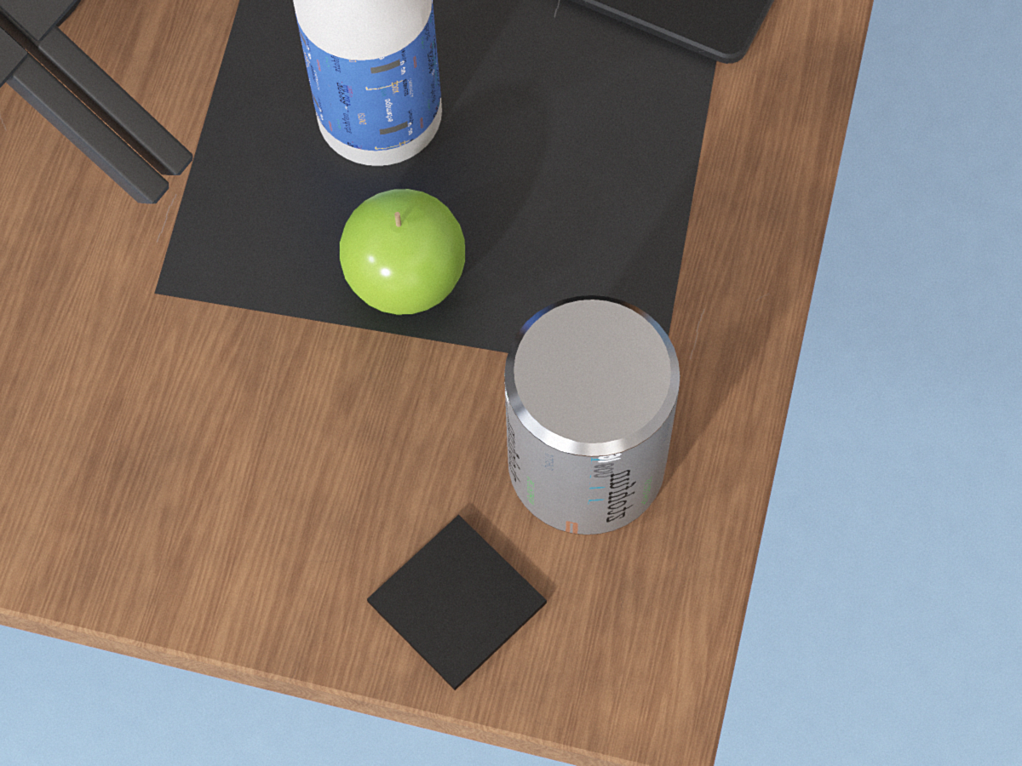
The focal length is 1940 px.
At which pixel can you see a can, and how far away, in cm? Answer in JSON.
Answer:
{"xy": [589, 413], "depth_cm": 80.9}

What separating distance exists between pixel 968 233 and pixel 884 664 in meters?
0.39

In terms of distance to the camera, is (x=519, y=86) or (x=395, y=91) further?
(x=519, y=86)

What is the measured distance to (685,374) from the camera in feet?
3.07

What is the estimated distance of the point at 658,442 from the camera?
2.714 ft

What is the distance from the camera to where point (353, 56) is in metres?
0.89

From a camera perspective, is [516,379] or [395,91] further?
[395,91]

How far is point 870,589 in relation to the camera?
4.980 ft

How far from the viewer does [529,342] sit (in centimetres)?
82.2

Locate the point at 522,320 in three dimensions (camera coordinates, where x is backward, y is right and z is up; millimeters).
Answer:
(-947, 6, 31)

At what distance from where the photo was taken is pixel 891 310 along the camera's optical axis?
5.289ft

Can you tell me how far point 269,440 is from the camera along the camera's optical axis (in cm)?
92.4

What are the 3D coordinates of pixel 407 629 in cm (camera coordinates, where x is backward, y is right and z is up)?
(-88.1, -4.7, -11.2)

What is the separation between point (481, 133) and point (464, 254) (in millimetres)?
90

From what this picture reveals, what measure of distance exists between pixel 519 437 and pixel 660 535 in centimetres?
10.9

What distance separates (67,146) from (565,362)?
322mm

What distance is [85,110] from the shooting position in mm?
569

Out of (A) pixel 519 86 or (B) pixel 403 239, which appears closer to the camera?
(B) pixel 403 239
